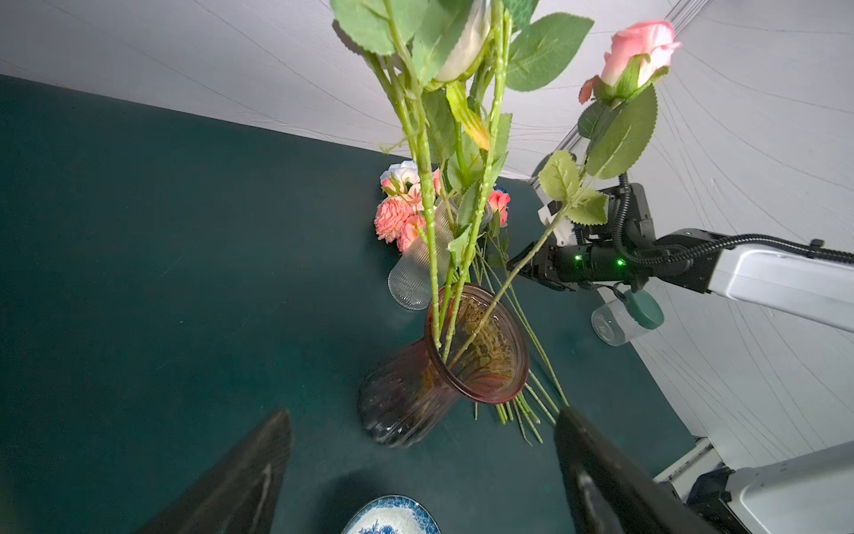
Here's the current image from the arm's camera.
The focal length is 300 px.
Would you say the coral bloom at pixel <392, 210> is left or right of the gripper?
Left
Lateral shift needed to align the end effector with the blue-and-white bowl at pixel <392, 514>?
1.2 inches to the left
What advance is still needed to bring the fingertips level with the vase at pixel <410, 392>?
5.6 inches
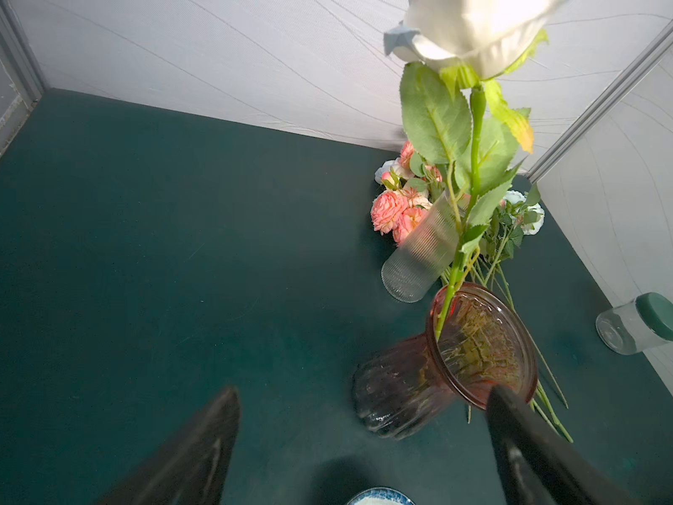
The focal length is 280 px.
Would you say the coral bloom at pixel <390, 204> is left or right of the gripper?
Right
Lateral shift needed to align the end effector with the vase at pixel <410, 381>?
1.8 inches to the right
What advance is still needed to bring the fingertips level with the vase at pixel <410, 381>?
4.8 inches
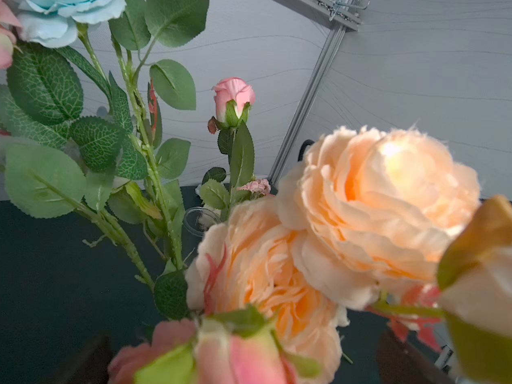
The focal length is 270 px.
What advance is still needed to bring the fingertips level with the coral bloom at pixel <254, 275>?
0.8 inches
